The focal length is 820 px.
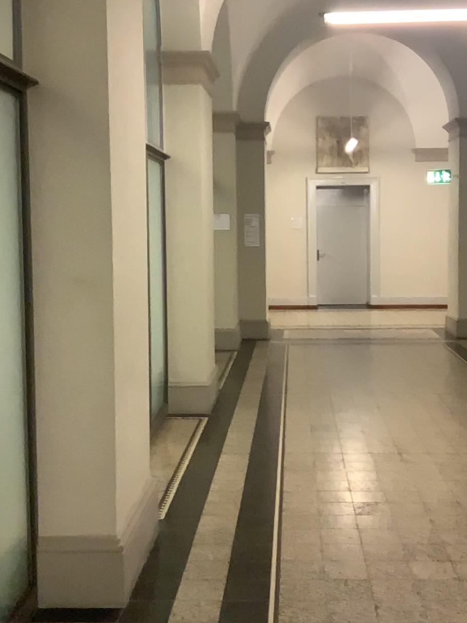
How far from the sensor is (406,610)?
11.0 feet

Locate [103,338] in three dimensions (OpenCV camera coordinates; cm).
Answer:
(-56, 11, 355)

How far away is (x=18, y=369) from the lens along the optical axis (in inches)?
141

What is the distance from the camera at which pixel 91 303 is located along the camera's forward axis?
353 centimetres

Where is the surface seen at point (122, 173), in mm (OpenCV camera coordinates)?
(-489, -609, 3612)

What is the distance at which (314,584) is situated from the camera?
3.62m

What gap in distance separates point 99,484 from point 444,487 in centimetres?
219

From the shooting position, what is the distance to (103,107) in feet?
11.5

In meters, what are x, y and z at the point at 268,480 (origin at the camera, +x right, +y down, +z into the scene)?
(0.21, 1.02, 5.04)

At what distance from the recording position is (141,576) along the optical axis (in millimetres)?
3754

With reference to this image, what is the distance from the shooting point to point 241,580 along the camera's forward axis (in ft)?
12.1

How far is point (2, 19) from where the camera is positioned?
11.2 ft

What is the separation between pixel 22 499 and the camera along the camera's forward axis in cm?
356
